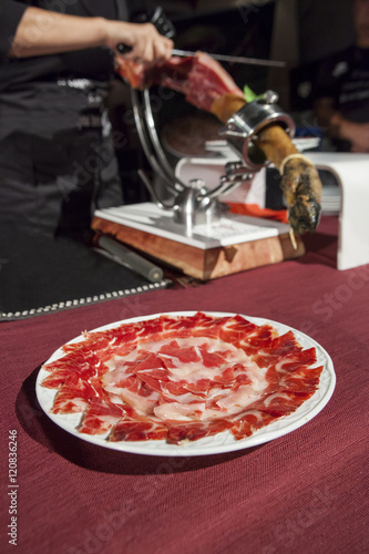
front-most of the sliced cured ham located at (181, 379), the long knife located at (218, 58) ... sliced cured ham
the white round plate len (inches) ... 10.9
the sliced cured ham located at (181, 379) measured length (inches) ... 11.9
